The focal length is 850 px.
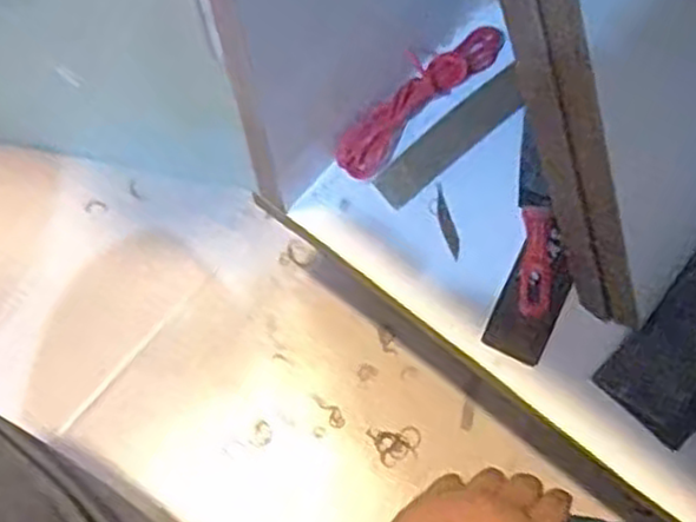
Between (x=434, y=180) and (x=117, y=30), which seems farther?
(x=117, y=30)

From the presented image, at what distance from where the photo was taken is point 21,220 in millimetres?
783

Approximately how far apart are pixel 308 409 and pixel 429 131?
263 mm

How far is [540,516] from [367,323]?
266 millimetres

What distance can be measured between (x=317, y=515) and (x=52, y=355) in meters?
0.261

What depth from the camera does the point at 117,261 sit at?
2.519 ft

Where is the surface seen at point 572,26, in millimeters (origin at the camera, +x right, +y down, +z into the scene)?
(98, -102, 366)

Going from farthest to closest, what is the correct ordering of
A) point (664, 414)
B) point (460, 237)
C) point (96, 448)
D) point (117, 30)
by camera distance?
point (117, 30) → point (96, 448) → point (460, 237) → point (664, 414)

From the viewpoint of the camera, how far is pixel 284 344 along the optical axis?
74.3 centimetres

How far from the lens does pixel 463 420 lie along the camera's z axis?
72.4cm

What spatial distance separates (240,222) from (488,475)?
336mm

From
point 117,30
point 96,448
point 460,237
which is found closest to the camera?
point 460,237

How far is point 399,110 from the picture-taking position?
0.595 meters

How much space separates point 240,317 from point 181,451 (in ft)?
0.400

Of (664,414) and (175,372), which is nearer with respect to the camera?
(664,414)

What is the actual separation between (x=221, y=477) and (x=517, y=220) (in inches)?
12.79

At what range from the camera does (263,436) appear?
720 millimetres

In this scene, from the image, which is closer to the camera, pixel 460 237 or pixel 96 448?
pixel 460 237

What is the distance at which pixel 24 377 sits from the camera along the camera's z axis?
732 mm

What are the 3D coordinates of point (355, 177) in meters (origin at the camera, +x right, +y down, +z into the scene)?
(0.006, -0.060, 0.608)

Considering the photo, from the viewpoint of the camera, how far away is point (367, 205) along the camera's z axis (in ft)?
1.996

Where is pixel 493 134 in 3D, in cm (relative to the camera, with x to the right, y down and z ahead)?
(10.4, -9.0, 60.4)

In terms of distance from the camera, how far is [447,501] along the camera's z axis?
1.713 ft
